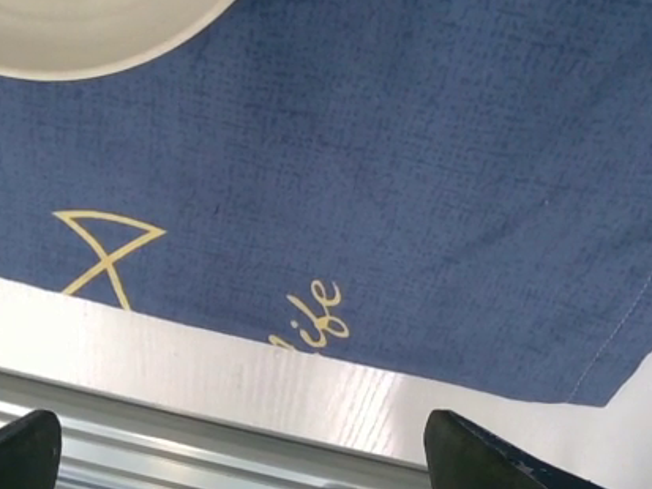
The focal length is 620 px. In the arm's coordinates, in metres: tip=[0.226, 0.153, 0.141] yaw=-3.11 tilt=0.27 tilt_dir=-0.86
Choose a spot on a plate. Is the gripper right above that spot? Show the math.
Plate: at (22, 13)
Spot straight below the gripper: (297, 192)
Gap right in the picture: about -0.097 m
Gap up in the picture: about 0.063 m
Picture right, in the arm's axes = (cos(yaw), sin(yaw)) = (cos(-3.11), sin(-3.11)) = (-1.000, -0.032)
Picture up, in the arm's axes = (-sin(yaw), cos(yaw)) = (0.032, -1.000)
Move = gap right * picture right + gap up * picture up = -0.097 * (-1.000, -0.032) + 0.063 * (0.032, -1.000) = (0.099, -0.060) m
New position = tip + move = (0.226, 0.153) + (0.099, -0.060) = (0.325, 0.093) m
Distance to move = sqrt(0.099^2 + (-0.060)^2) = 0.116 m
Lined up (within 0.02 m)? 0.116 >= 0.02, so no
